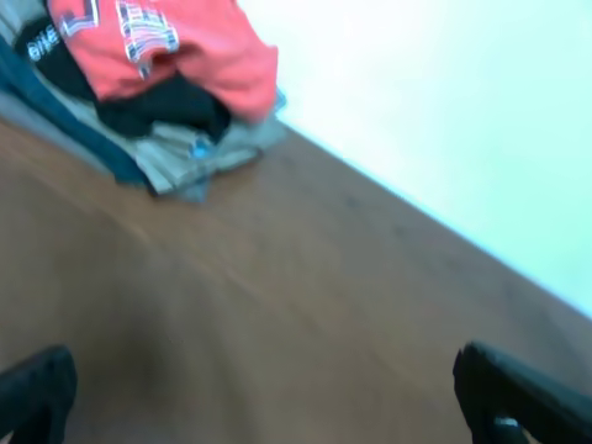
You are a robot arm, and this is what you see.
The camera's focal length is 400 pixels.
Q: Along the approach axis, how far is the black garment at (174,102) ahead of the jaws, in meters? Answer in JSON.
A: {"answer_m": 0.312}
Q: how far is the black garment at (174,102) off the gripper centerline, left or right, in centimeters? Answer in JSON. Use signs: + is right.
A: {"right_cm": -8.5}
